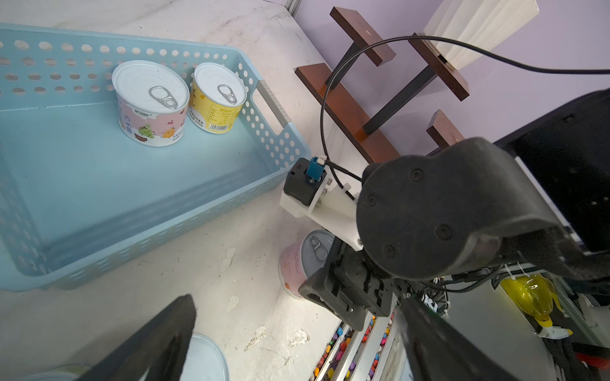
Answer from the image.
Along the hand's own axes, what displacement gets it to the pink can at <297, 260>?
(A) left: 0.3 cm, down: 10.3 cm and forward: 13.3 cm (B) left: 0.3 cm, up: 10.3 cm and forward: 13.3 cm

(A)

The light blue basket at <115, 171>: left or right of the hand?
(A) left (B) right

(A)

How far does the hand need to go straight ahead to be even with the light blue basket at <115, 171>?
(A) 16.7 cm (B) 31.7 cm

(A)

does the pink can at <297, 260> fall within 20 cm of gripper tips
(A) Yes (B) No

(A)

